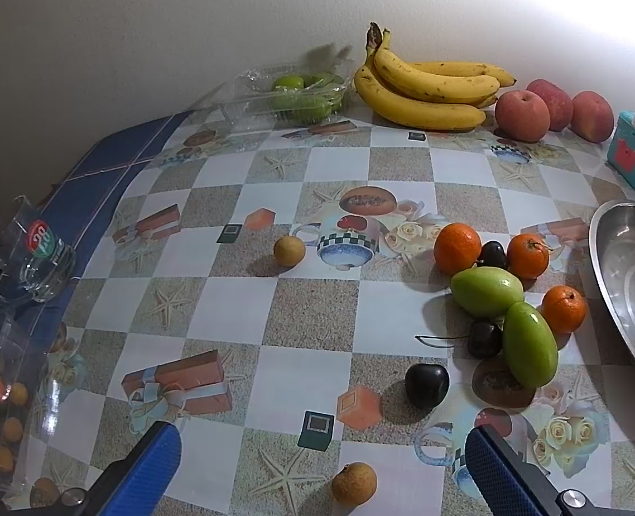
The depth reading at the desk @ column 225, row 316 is 10.7 inches.
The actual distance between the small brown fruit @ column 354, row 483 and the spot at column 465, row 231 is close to 7.5 inches.
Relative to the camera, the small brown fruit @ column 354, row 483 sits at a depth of 6.1 inches.
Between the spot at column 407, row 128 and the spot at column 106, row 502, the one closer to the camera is the spot at column 106, row 502.
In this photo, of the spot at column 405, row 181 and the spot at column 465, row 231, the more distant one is the spot at column 405, row 181.
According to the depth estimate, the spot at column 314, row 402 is 8.5 inches from the camera.
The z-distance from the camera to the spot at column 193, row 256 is 12.7 inches.
